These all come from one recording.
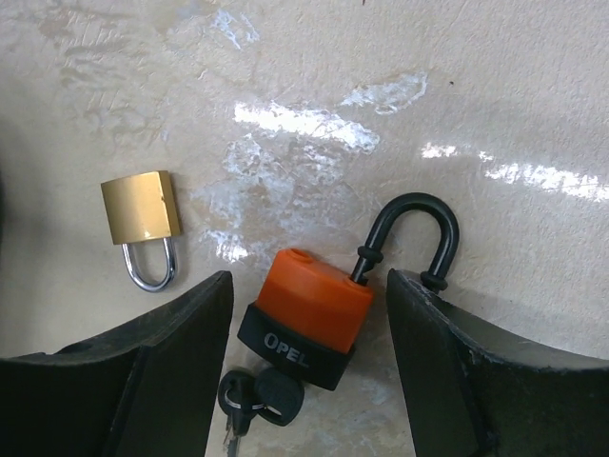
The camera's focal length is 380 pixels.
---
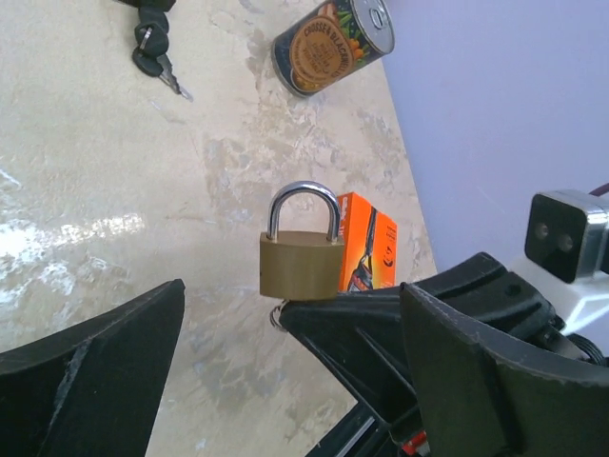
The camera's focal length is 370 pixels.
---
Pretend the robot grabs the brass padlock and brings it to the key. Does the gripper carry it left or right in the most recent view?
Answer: left
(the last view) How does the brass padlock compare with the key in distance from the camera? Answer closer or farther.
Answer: closer
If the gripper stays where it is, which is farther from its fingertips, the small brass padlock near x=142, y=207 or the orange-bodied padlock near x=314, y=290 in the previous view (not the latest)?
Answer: small brass padlock
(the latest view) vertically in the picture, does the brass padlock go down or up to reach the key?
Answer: up
